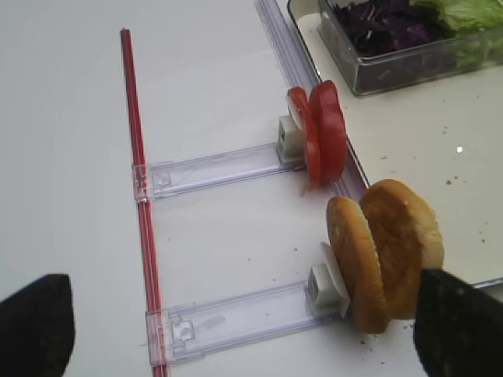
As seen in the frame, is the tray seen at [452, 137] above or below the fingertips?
Above
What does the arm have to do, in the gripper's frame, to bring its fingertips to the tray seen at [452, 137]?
Right 19.1 centimeters; down 2.7 centimeters; forward 29.4 centimeters
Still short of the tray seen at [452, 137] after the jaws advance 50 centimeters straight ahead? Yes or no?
No
